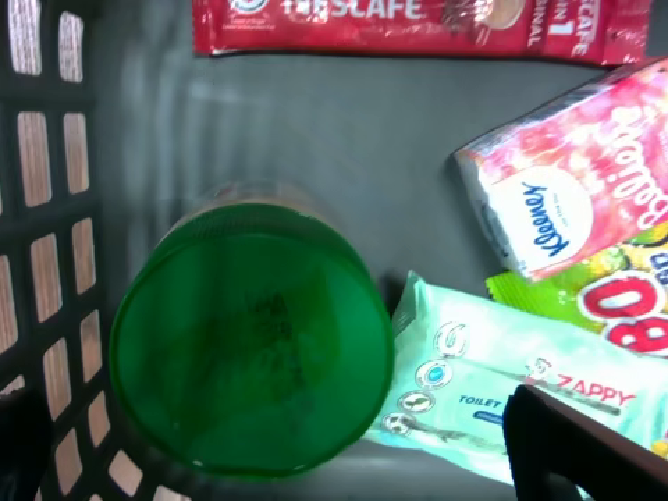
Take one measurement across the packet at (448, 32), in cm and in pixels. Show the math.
Actual size ~ 15.7 cm
Opposite edges: (194, 32), (646, 32)
Apparent size = 646 - 194 = 452 px
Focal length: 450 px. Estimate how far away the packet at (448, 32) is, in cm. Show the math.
Distance = focal length * actual size / apparent size = 450 * 15.7 / 452 = 15.6 cm
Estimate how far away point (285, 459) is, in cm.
11.0
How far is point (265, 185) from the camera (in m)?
0.18
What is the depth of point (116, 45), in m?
0.15
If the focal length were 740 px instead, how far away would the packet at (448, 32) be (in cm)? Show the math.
Distance = focal length * actual size / apparent size = 740 * 15.7 / 452 = 25.7 cm
